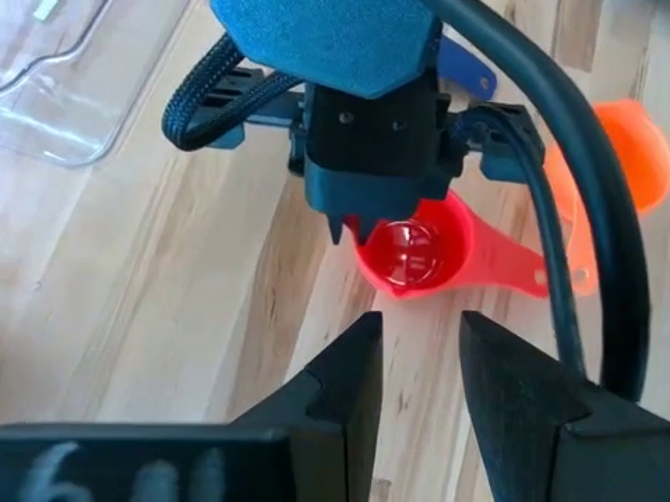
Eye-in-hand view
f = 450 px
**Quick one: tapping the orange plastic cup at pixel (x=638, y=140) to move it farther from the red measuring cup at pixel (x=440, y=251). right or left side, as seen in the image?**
left

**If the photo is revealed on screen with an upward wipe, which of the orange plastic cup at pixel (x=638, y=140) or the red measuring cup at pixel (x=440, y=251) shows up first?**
the red measuring cup

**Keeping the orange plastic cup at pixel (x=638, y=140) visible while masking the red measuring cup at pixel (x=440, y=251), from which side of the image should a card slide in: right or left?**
left

